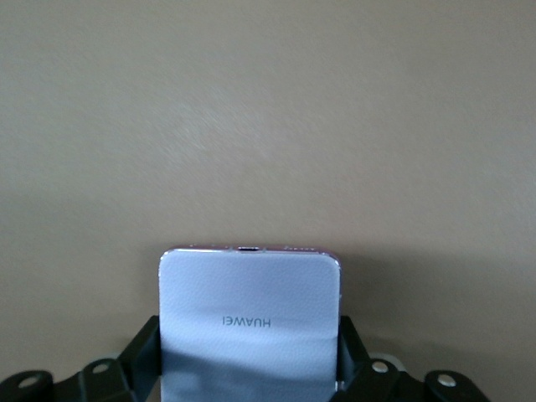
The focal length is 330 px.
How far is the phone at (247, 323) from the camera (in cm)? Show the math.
True span: about 7.1 cm
Endpoints: (160, 323), (337, 323)
Apparent span = 337 - 160 = 177 px
Distance = focal length * true span / apparent span = 330 * 7.1 / 177 = 13.2 cm
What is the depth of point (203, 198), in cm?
15.4
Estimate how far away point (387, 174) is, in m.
0.150
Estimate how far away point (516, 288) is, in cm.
14.8
